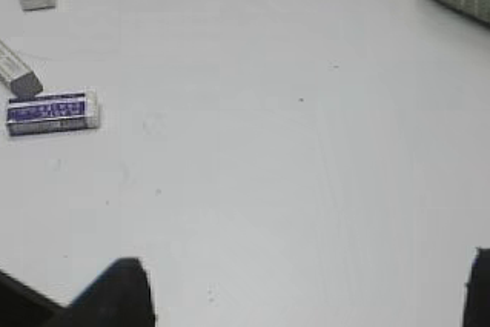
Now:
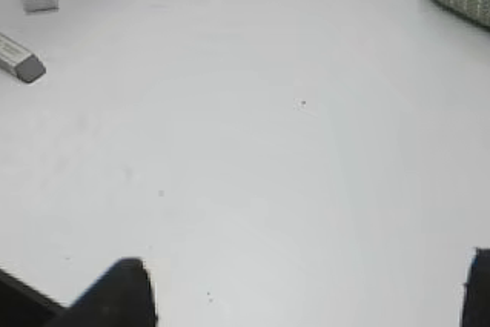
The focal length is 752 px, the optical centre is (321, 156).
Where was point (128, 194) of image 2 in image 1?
[126, 193]
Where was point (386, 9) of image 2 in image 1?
[383, 6]
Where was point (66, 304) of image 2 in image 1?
[65, 304]
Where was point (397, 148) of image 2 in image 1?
[395, 145]
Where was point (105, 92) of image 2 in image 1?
[102, 91]
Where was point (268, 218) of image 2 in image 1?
[266, 217]
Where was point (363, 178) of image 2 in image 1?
[361, 176]
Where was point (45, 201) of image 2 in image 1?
[42, 201]
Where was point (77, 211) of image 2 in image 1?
[75, 210]
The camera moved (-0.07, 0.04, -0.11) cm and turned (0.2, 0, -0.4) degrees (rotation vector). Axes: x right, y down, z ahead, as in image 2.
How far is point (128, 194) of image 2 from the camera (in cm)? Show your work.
Match in image 1: (126, 193)
Lens distortion: small
Corrected for the turn = (126, 193) rotated by (-0.2, 0, 0.4) degrees = (126, 194)
Disparity in x = 126 - 128 = -2 px, too small to triangulate
Depth ≈ 39.9 cm
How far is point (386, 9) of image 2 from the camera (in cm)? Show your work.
Match in image 1: (383, 6)
Lens distortion: small
Corrected for the turn = (383, 6) rotated by (-0.2, 0, 0.4) degrees = (384, 9)
Disparity in x = 384 - 386 = -2 px, too small to triangulate
Depth ≈ 50.5 cm
